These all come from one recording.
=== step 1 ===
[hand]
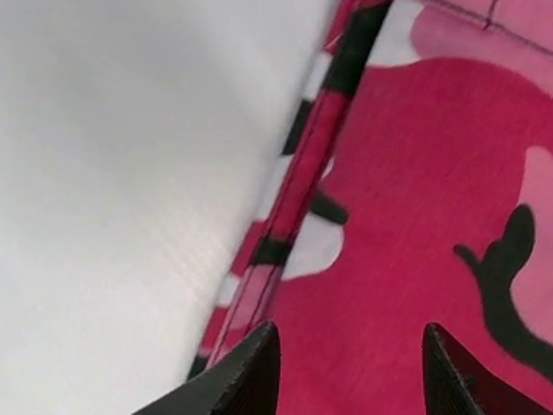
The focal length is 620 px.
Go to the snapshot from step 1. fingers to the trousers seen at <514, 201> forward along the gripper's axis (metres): 0.055
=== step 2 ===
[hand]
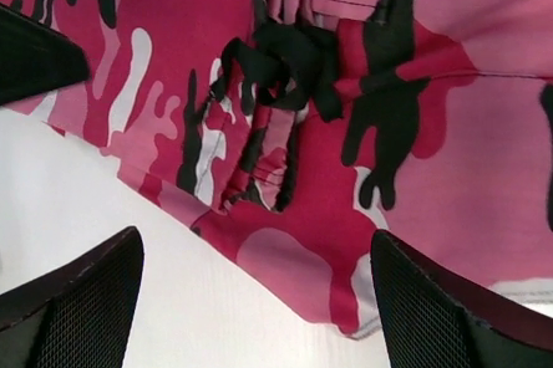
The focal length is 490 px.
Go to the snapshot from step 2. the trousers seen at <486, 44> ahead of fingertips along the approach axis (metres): 0.093
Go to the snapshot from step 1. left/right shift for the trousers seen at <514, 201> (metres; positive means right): 0.050
